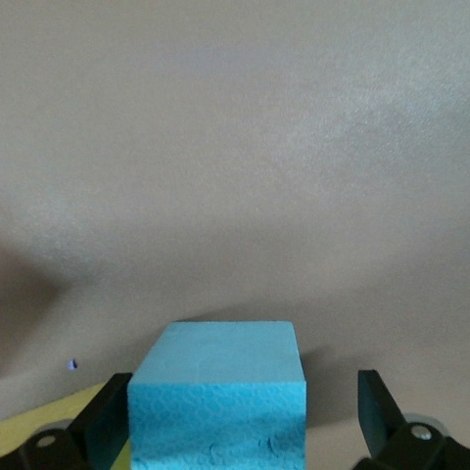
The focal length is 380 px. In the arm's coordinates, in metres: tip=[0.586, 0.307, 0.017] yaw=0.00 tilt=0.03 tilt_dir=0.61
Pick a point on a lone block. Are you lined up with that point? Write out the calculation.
Lone block: pixel (218, 392)
Spot straight below the gripper: (247, 374)
Error right in the picture ≈ -0.008 m
Error up in the picture ≈ 0.013 m (as if seen from straight overhead; perspective puts the point's pixel below the landing spot)
Picture right, in the arm's axes = (cos(yaw), sin(yaw)) = (cos(0.00), sin(0.00)) = (1.000, 0.000)
Picture up, in the arm's axes = (-sin(yaw), cos(yaw)) = (0.000, 1.000)
Move = error right · picture right + error up · picture up = -0.008 · (1.000, 0.000) + 0.013 · (0.000, 1.000) = (-0.008, 0.013) m
Target = tip + move = (0.586, 0.307) + (-0.008, 0.013) = (0.578, 0.320) m
Distance to move = √((-0.008)² + 0.013²) = 0.015 m
Lined up (within 0.02 m)? 0.015 < 0.02, so yes
